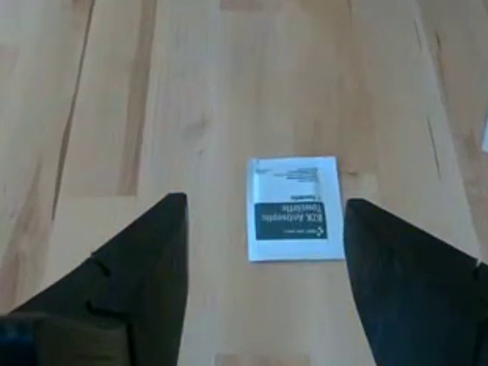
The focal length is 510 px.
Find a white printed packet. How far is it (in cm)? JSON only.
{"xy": [292, 187], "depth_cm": 27.4}
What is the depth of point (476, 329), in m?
0.060
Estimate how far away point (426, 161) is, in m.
0.281
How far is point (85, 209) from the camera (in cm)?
27.2
